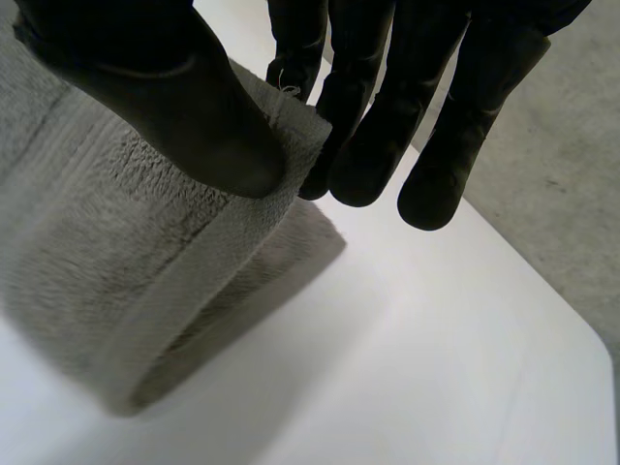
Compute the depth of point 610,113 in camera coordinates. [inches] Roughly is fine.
20 inches.
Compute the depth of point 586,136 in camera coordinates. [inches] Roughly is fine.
21 inches.
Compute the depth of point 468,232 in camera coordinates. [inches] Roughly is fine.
22 inches.
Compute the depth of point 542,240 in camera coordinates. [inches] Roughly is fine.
23 inches.
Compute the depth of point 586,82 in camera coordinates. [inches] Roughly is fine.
20 inches.
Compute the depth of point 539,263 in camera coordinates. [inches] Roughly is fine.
24 inches.
